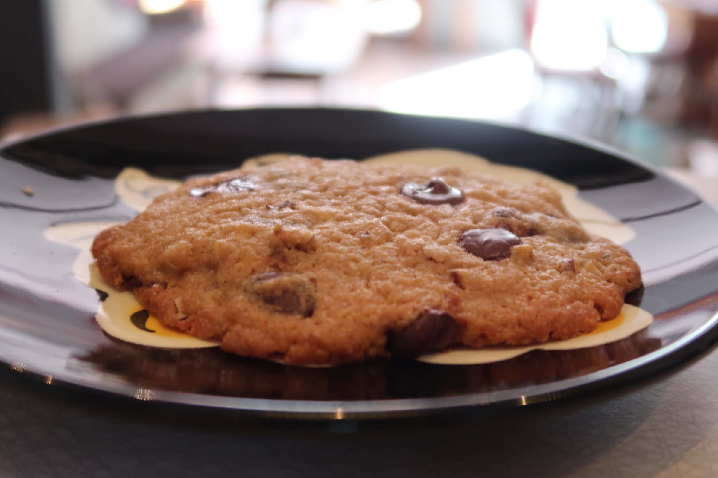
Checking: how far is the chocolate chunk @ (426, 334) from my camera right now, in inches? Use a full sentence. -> The chocolate chunk @ (426, 334) sits 6.6 in from the camera.
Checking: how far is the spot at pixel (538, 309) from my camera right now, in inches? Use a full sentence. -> The spot at pixel (538, 309) sits 6.9 in from the camera.
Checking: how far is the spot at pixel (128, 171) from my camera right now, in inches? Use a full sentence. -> The spot at pixel (128, 171) sits 9.6 in from the camera.
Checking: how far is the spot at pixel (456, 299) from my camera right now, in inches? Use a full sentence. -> The spot at pixel (456, 299) sits 6.9 in from the camera.
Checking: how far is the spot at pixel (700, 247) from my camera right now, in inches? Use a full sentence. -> The spot at pixel (700, 247) sits 7.9 in from the camera.
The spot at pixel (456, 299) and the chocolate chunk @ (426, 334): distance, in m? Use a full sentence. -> Between the spot at pixel (456, 299) and the chocolate chunk @ (426, 334), the distance is 0.011 m.
